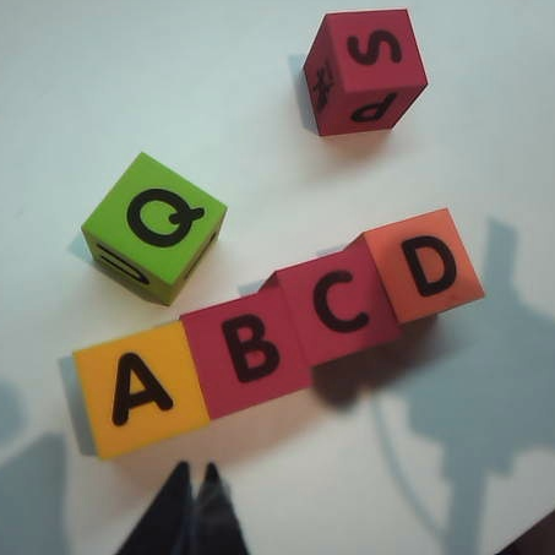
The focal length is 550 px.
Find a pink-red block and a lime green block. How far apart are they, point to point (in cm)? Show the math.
Pink-red block: at (365, 76), depth ≈ 30.6 cm
Lime green block: at (156, 223), depth ≈ 26.7 cm
Difference in the image plane ≈ 13.7 cm
Depth difference = 30.6 - 26.7 = 3.9 cm
Total distance = sqrt(difference in the image plane^2 + depth difference^2) = sqrt(13.7^2 + 3.9^2) = 14.2 cm
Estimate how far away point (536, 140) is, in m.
0.375
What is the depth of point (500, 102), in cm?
37.9
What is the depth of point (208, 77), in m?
0.348
